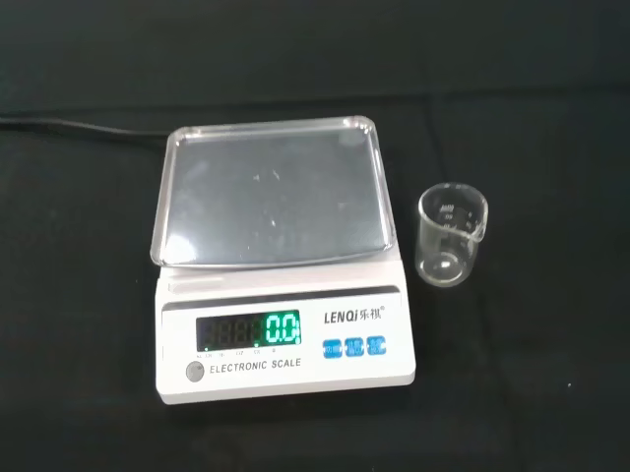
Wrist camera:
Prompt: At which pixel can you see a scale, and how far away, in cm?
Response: x=276, y=265, 45.0 cm

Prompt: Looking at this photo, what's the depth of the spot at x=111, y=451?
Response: 42.7 cm

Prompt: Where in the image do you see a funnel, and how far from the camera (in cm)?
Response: Not in this picture

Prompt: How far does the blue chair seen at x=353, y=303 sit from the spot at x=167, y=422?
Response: No blue chair in view

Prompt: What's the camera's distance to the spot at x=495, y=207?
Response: 56.2 cm

